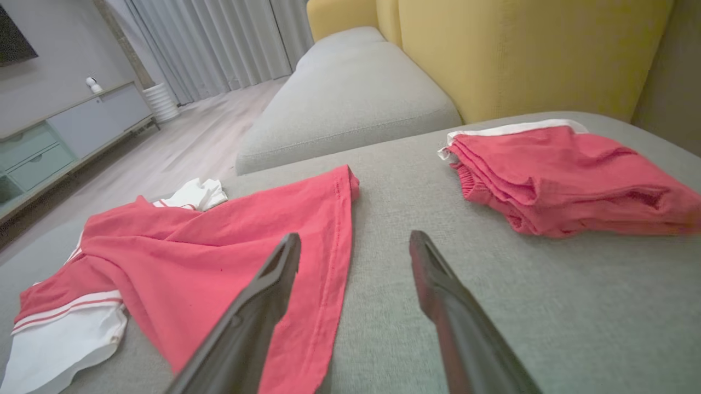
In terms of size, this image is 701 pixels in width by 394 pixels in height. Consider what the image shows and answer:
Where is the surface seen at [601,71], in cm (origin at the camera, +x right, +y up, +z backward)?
(44.2, 26.0, -45.4)

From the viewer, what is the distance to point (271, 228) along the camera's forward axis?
0.274 meters

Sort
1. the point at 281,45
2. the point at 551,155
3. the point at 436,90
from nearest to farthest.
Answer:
the point at 551,155
the point at 436,90
the point at 281,45

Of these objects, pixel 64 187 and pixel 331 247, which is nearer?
pixel 331 247

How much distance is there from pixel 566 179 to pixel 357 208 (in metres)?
0.181

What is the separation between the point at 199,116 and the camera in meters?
2.824

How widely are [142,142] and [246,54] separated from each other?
167.5 centimetres

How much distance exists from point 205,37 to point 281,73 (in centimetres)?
95.9

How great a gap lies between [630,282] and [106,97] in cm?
320.2

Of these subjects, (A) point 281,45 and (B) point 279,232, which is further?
(A) point 281,45

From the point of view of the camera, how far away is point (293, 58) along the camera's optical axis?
336.6cm

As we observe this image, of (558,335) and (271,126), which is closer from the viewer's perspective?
(558,335)

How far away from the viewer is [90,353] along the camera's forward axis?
0.701ft

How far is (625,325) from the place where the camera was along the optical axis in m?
0.157

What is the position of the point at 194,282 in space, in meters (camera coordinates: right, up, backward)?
(-0.145, -0.059, -0.249)

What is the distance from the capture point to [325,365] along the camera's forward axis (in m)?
0.177

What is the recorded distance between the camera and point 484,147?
25.7cm

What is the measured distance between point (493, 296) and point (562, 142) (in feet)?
0.624

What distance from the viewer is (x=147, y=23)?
10.153 ft

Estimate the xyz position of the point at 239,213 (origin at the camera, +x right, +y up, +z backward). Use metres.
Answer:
(-0.119, 0.006, -0.287)

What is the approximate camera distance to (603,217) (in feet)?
0.604

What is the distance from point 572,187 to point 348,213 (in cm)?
17.4

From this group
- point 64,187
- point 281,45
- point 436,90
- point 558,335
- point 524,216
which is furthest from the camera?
point 281,45
